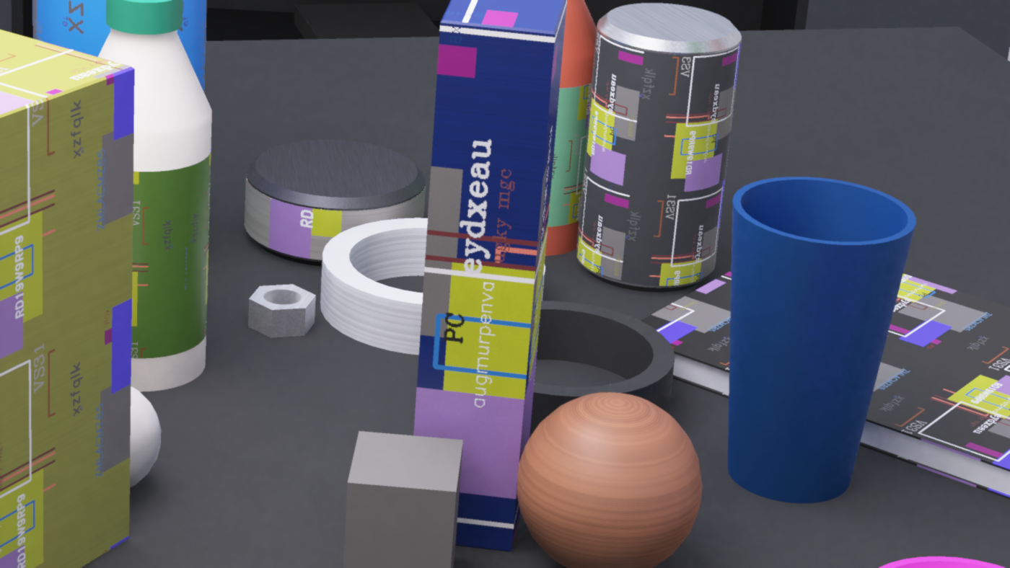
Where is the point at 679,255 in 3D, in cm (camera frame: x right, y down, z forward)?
(8.0, -1.3, 110.5)

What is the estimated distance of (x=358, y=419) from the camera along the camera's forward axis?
0.971 metres

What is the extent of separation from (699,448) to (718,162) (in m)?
0.179

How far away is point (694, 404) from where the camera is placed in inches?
39.64

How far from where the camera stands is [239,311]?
1.060m

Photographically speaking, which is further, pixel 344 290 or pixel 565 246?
pixel 565 246

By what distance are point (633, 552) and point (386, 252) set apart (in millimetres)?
299

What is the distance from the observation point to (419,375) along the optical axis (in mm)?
857

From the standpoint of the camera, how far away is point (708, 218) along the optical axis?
1107 mm

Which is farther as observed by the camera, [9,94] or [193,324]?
[193,324]

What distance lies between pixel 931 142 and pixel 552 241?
296mm

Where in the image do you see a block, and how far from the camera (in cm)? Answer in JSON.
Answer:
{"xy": [402, 502], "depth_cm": 82.2}

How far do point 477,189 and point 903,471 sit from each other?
0.800 feet

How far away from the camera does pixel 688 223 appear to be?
110.0 cm

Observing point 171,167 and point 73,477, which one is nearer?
point 73,477

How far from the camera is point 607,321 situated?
102.4 cm

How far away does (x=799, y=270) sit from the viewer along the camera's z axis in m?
0.886

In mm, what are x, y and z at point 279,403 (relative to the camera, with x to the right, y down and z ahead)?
(-92, 49, 980)
